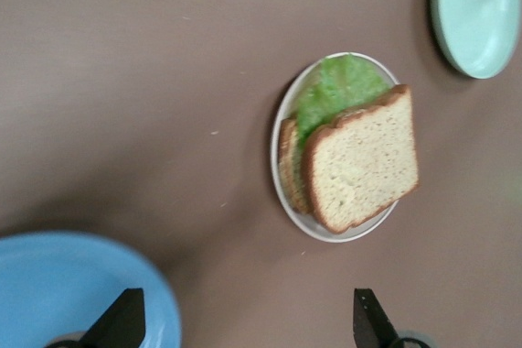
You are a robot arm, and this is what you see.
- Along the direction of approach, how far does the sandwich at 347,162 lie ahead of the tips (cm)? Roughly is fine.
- Around 17 cm to go.
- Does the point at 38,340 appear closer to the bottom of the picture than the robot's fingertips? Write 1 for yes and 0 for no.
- 1.
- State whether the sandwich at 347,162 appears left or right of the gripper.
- right
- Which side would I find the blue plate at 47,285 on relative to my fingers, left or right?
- Left, that's it.
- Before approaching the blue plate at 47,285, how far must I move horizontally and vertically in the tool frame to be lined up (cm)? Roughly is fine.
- Move 15 cm to the left and 4 cm down.
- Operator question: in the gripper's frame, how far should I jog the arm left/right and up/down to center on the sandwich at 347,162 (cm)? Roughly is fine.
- The sideways and vertical offset from the gripper's axis to the sandwich at 347,162 is 8 cm to the right and 5 cm up.
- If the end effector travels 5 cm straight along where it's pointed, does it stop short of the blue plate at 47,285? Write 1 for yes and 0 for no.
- 1
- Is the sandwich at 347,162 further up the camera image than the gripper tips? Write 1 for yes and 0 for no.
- 1.
